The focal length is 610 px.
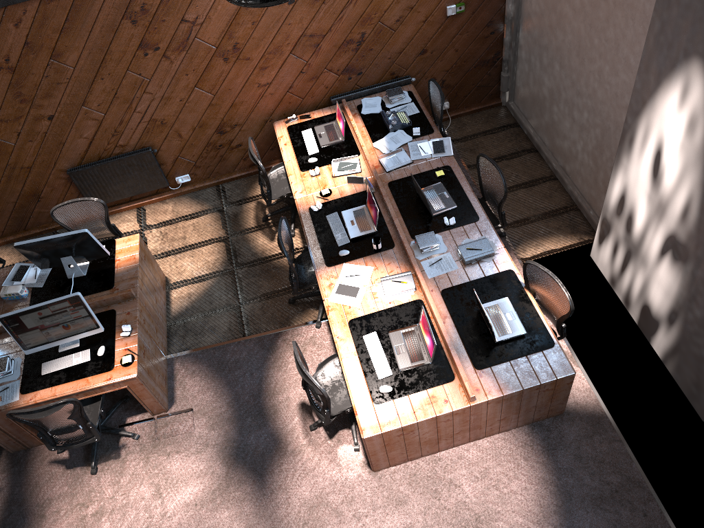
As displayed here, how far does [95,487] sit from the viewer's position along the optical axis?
549 cm

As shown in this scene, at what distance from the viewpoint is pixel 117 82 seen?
6.52 m

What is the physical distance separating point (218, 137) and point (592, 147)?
4.23 metres

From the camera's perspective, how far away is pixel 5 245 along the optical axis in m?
7.67

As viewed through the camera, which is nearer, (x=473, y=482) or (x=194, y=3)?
(x=473, y=482)

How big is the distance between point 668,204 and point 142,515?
4.99m

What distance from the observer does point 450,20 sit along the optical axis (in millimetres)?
6965

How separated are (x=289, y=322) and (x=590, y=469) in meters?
3.11

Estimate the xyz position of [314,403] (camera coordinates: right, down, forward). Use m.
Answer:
(-0.32, 1.19, 5.22)

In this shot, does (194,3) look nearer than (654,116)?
No

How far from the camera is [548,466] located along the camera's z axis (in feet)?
16.5

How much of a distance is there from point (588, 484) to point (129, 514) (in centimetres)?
388

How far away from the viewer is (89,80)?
6.42m

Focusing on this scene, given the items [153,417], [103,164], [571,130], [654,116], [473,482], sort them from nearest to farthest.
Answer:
[654,116]
[473,482]
[153,417]
[571,130]
[103,164]

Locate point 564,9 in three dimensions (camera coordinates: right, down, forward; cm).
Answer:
(207, -247, 592)

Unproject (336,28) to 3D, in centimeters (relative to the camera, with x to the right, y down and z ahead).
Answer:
(-17, -258, 668)

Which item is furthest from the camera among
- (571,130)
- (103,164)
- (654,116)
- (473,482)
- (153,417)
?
(103,164)

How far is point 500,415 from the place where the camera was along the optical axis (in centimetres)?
499

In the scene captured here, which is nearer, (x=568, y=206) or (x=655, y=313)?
(x=655, y=313)

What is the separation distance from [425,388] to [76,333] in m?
3.14

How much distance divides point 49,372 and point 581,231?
214 inches

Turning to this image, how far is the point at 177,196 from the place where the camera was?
778 centimetres

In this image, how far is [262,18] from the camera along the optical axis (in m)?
6.39
